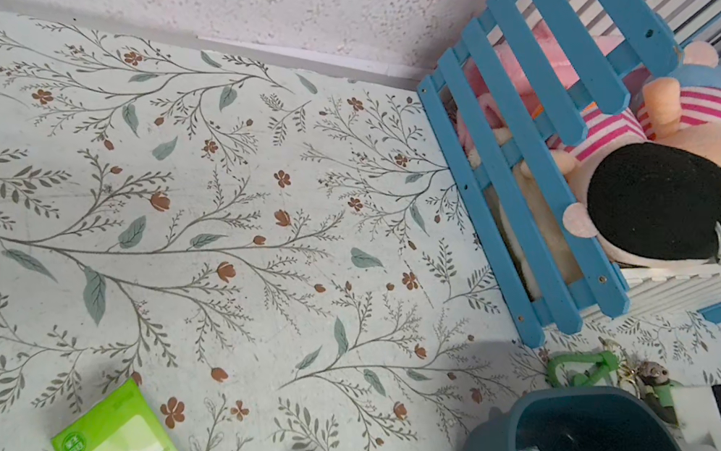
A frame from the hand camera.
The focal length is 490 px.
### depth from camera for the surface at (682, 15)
0.625 m

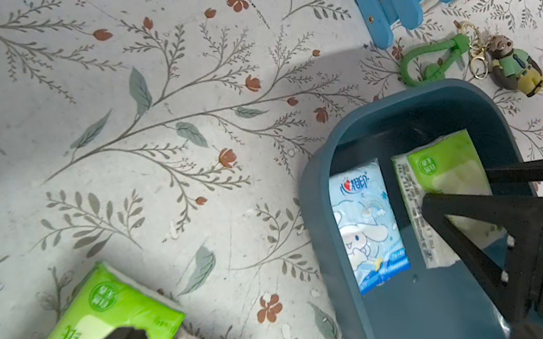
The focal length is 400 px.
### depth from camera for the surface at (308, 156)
0.297 m

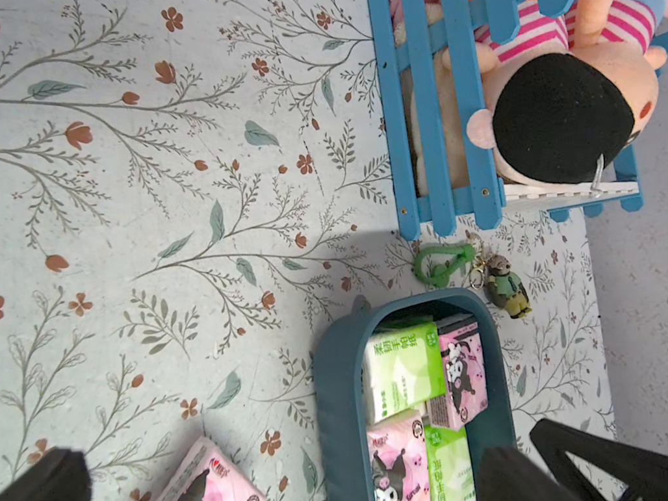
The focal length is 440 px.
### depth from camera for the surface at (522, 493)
0.082 m

